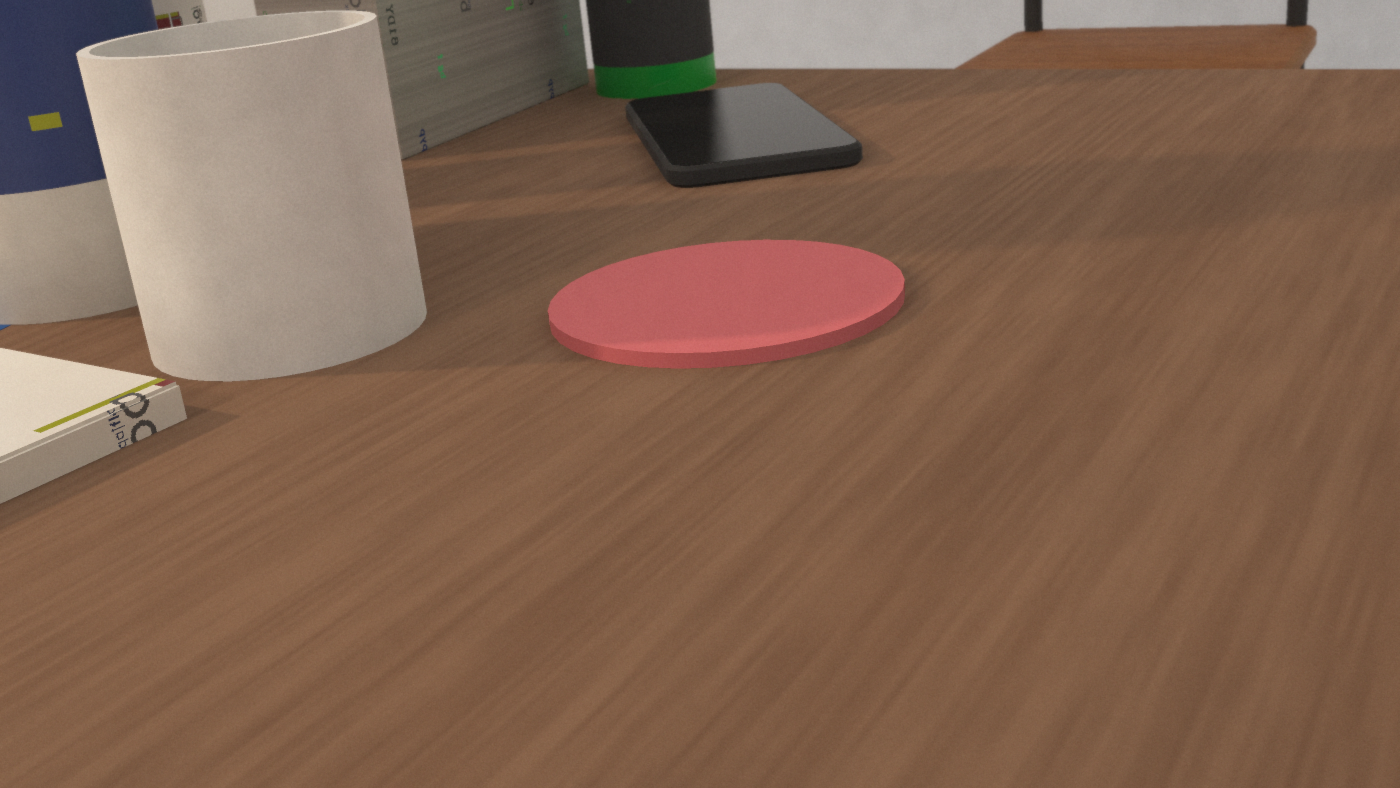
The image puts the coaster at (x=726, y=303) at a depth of 39 centimetres.
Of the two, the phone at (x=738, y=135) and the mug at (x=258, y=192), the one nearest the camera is the mug.
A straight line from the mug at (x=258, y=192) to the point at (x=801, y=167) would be 23 centimetres long.
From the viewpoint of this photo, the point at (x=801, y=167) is 53 centimetres away.
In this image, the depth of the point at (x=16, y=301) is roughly 44 centimetres.
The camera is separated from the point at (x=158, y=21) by 52 centimetres.
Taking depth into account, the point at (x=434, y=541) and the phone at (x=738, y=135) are 32 centimetres apart.
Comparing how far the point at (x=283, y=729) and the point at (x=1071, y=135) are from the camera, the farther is the point at (x=1071, y=135).
